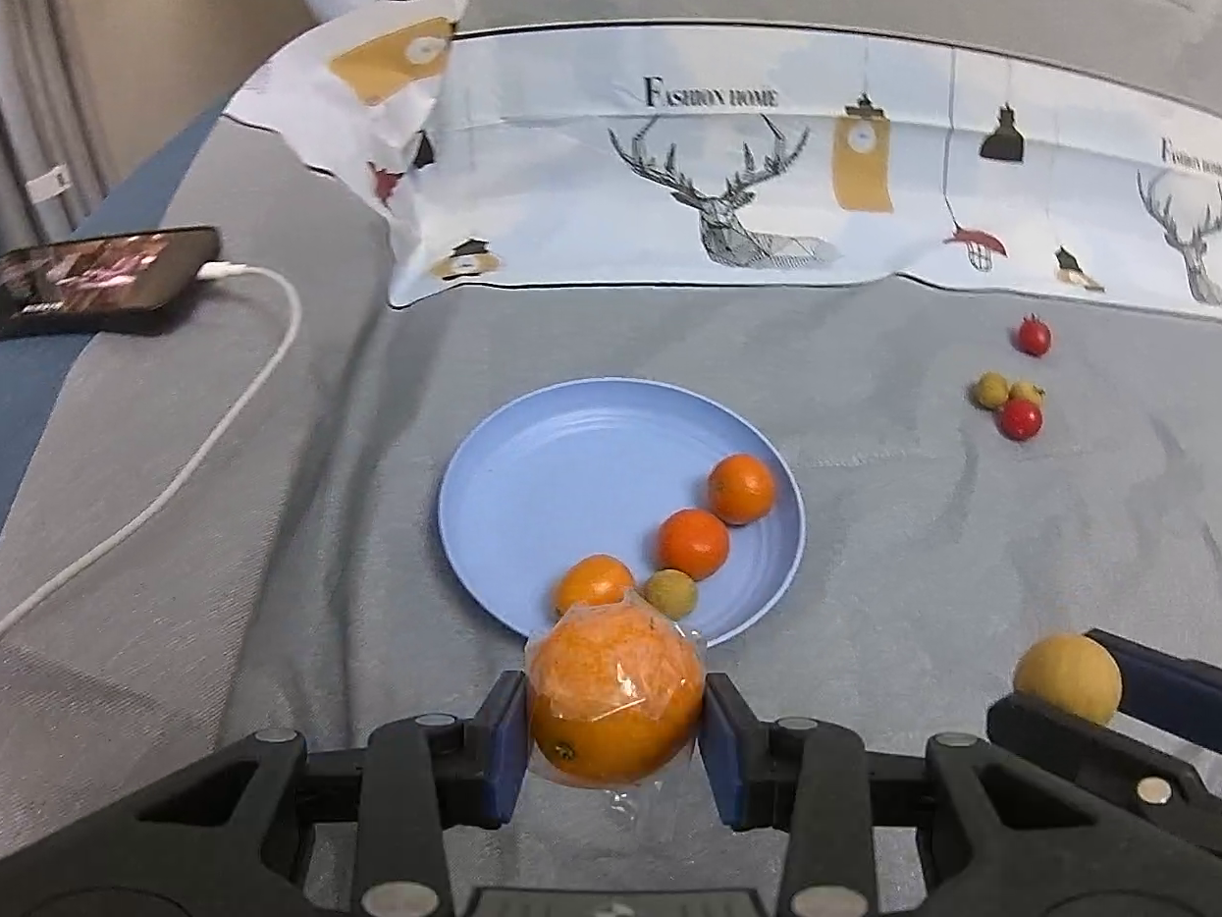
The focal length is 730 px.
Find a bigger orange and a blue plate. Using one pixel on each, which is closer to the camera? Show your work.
Bigger orange: pixel (614, 675), depth ≈ 13.2 cm
Blue plate: pixel (570, 472), depth ≈ 42.3 cm
Compare the depths: 13.2 < 42.3
Closer: bigger orange
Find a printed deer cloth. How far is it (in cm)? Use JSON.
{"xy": [592, 153], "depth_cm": 62.6}
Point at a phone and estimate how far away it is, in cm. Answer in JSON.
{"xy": [118, 282], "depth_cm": 27.3}
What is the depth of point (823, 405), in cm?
48.3
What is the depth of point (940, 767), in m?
0.087
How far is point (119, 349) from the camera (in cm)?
25.9
